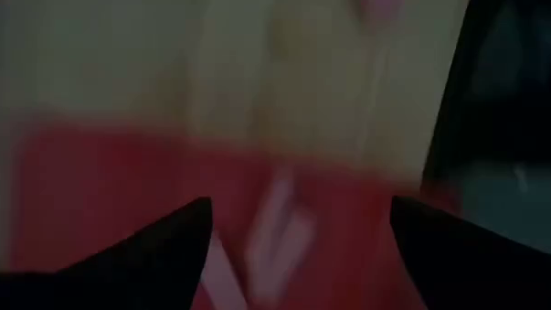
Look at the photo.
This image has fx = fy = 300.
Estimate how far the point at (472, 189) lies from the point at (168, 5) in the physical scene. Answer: 29.7 cm
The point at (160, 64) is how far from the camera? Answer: 20.8 cm
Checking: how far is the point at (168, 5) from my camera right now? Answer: 20.0 cm
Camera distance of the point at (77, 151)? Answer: 21.2 cm
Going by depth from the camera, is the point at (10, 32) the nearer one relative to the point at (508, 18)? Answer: yes
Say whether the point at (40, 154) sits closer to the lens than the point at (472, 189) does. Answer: yes
